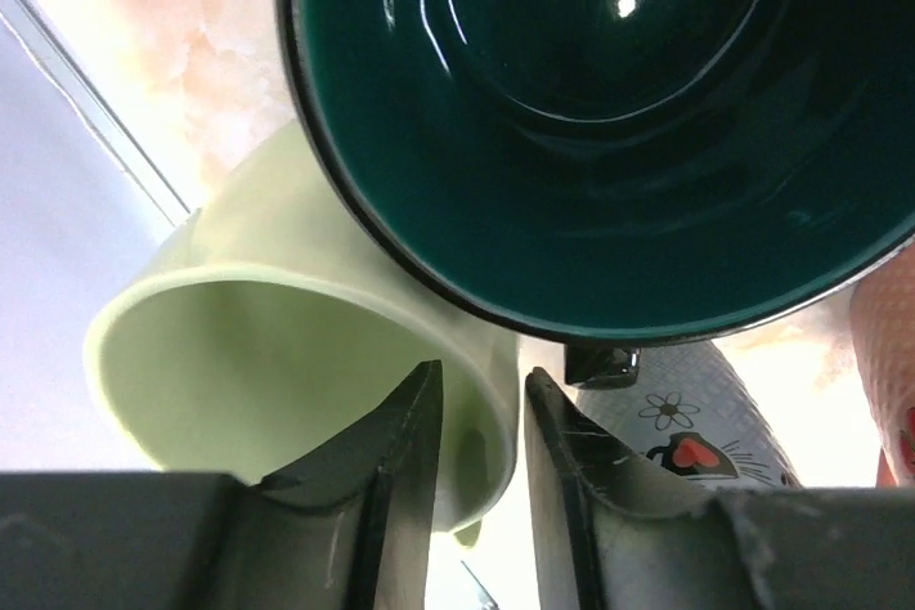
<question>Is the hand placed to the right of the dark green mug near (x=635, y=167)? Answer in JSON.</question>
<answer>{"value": false}</answer>
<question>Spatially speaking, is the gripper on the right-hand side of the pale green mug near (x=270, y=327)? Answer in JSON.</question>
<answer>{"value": true}</answer>
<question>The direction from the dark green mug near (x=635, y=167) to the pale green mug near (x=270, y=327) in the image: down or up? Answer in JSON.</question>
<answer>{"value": "down"}</answer>
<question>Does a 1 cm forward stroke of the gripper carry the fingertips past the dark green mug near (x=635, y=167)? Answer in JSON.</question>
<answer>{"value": false}</answer>
